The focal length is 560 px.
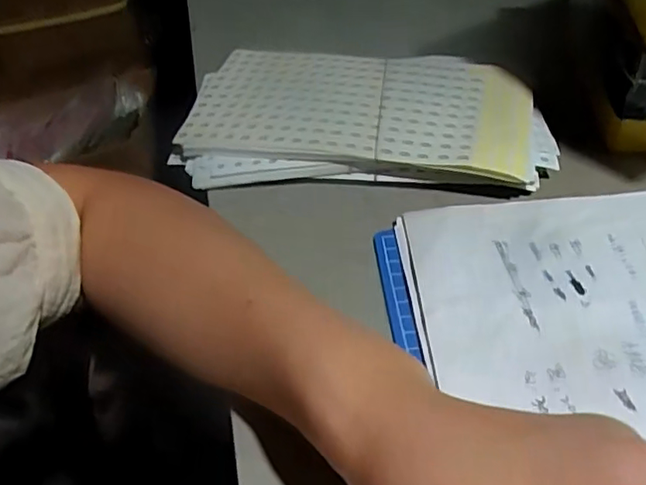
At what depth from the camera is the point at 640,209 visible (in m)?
0.33

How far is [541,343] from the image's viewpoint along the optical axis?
28.2 centimetres

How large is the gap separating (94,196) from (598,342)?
0.27m

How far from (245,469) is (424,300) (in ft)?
0.40

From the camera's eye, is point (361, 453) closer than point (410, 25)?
Yes

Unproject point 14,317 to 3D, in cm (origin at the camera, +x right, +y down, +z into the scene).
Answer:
(-13.6, 3.3, 25.0)

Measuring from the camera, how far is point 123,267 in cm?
28.2

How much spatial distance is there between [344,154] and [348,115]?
0.04 metres

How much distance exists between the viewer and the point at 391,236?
1.104 feet

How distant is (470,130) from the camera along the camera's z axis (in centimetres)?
37.8

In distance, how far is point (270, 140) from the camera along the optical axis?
0.38m

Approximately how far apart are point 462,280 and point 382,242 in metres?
0.06

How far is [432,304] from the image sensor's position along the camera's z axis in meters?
0.30

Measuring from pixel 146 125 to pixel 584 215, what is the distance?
66.1 centimetres

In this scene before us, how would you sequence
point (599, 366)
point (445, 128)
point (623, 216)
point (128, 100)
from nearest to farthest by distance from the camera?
point (599, 366) → point (623, 216) → point (445, 128) → point (128, 100)

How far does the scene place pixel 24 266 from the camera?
271mm

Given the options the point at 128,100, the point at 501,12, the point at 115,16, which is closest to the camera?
the point at 501,12

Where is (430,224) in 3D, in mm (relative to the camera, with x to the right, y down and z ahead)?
(65, -11, 341)

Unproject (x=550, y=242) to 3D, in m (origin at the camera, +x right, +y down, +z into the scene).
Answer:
(0.130, 0.000, 0.323)

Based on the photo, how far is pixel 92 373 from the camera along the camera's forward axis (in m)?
1.02

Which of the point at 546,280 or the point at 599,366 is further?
the point at 546,280

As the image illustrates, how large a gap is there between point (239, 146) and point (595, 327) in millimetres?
240

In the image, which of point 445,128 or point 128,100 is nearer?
point 445,128
